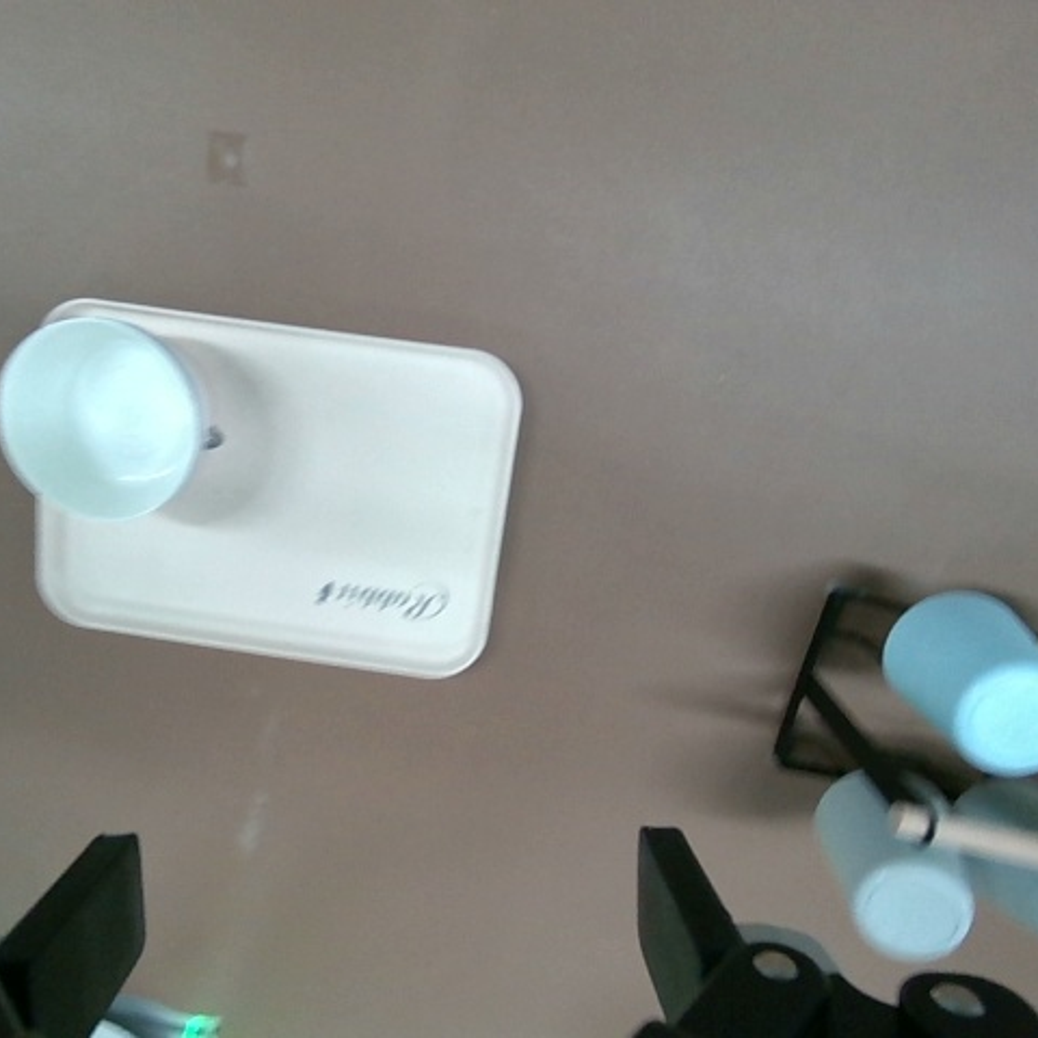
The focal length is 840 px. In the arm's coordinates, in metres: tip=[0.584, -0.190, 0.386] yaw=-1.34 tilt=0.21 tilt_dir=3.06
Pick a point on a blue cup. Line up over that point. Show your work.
Blue cup: pixel (982, 682)
Spot straight below the gripper: (470, 450)
Offset right in the picture: about 0.253 m
Offset up in the picture: about -0.086 m
Picture right, in the arm's axes = (cos(yaw), sin(yaw)) = (cos(-1.34), sin(-1.34)) = (0.229, -0.973)
Picture up, in the arm's axes = (-sin(yaw), cos(yaw)) = (0.973, 0.229)
Move = offset right * picture right + offset up * picture up = 0.253 * (0.229, -0.973) + (-0.086) * (0.973, 0.229) = (-0.026, -0.266) m
New position = tip + move = (0.584, -0.190) + (-0.026, -0.266) = (0.558, -0.456) m
Length of the move = sqrt((-0.026)^2 + (-0.266)^2) = 0.267 m
Lined up already (within 0.02 m)? 0.267 >= 0.02, so no
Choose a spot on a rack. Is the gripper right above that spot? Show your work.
Rack: pixel (820, 701)
Spot straight below the gripper: (470, 450)
Offset right in the picture: about 0.220 m
Offset up in the picture: about -0.155 m
Picture right, in the arm's axes = (cos(yaw), sin(yaw)) = (cos(-1.34), sin(-1.34)) = (0.229, -0.973)
Picture up, in the arm's axes = (-sin(yaw), cos(yaw)) = (0.973, 0.229)
Move = offset right * picture right + offset up * picture up = 0.220 * (0.229, -0.973) + (-0.155) * (0.973, 0.229) = (-0.100, -0.250) m
New position = tip + move = (0.584, -0.190) + (-0.100, -0.250) = (0.484, -0.440) m
Length of the move = sqrt((-0.100)^2 + (-0.250)^2) = 0.269 m
Lined up (within 0.02 m)? 0.269 >= 0.02, so no
